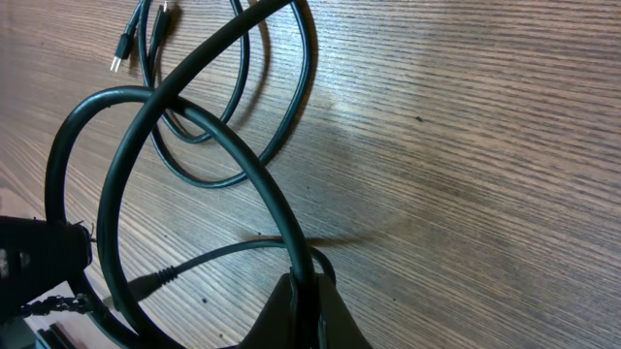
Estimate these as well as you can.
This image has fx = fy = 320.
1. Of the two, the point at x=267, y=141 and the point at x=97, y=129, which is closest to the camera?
The point at x=267, y=141
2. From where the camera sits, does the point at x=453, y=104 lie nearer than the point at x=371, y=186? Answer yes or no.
Yes
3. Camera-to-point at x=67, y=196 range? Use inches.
14.1 inches
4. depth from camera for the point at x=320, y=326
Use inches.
2.5 inches
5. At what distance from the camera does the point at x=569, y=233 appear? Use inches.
5.0 inches
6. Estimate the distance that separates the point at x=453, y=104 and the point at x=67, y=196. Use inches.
16.1 inches
